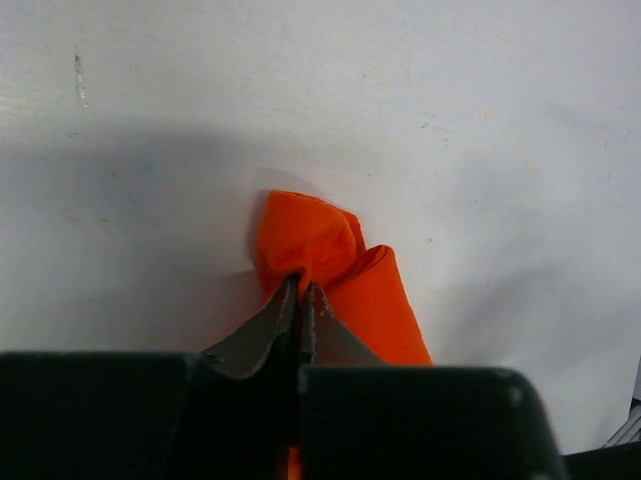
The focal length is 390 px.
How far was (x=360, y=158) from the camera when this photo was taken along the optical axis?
190 millimetres

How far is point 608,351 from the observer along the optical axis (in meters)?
0.497

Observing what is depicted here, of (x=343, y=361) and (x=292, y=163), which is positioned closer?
(x=343, y=361)

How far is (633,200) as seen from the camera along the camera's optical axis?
1.497 feet

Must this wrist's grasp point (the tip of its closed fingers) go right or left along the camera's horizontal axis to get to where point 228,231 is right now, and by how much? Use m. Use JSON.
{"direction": "left", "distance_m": 0.030}

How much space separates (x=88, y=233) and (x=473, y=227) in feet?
0.731

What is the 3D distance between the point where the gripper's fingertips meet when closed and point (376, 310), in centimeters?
4.4

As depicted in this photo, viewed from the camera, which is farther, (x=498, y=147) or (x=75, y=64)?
(x=498, y=147)

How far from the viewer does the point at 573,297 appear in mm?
393

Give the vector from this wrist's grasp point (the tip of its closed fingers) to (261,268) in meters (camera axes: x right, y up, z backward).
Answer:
(-0.017, 0.007, -0.011)

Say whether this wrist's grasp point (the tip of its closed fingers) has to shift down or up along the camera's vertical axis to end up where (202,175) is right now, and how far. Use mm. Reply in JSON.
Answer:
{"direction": "up", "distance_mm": 43}

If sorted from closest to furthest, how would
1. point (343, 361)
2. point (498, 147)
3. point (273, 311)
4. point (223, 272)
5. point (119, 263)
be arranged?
point (343, 361)
point (273, 311)
point (119, 263)
point (223, 272)
point (498, 147)

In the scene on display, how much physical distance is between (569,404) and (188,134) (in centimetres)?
49.7

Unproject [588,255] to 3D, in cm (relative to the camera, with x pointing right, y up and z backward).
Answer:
(27.7, -1.3, -39.9)

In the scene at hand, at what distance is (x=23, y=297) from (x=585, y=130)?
0.412 m

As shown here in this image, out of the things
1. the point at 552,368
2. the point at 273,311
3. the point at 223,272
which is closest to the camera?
the point at 273,311

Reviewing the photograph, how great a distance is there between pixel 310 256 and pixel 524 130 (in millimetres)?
211

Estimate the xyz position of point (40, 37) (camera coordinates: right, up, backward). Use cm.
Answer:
(-7.9, 5.8, -11.0)

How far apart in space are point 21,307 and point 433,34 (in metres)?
0.219

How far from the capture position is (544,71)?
284 mm

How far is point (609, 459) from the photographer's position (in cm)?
17.1

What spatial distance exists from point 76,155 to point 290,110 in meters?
0.081

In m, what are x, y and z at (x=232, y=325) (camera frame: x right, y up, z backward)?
(-0.036, -0.035, -0.163)

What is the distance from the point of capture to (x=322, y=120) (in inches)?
6.82

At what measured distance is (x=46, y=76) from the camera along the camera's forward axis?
0.369 ft

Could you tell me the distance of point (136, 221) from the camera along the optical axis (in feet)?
0.440

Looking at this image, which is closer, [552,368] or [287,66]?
[287,66]
